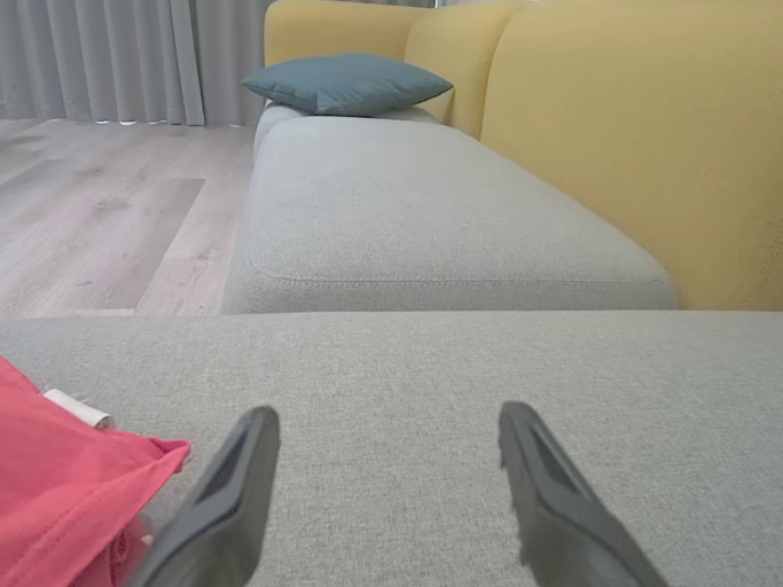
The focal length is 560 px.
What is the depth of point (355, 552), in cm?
23.9
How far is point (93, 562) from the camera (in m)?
0.200
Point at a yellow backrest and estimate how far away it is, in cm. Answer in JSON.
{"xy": [780, 120], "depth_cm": 59.9}
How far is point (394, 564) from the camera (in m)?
0.235
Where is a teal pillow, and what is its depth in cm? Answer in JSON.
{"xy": [352, 83], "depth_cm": 158.0}
